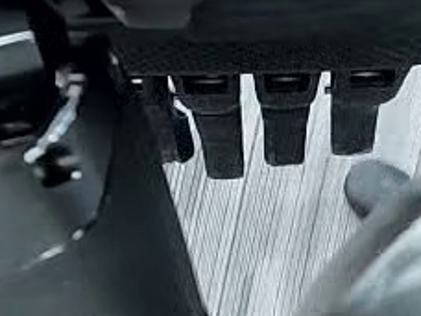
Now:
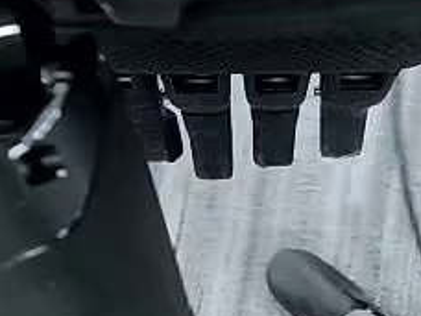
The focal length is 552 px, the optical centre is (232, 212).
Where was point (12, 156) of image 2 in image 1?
moved
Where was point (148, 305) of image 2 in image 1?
on the gripper
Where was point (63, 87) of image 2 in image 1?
on the gripper
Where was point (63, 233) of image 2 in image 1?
on the gripper
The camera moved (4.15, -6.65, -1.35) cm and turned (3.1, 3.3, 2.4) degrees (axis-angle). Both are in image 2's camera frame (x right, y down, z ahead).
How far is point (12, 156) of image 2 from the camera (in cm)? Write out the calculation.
Match in image 1: it moved, so can't triangulate
Depth by eye ~ 4.9 cm
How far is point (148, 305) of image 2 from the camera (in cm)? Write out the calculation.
Match in image 1: it moves with the camera, so can't triangulate
Depth by eye ~ 6.4 cm
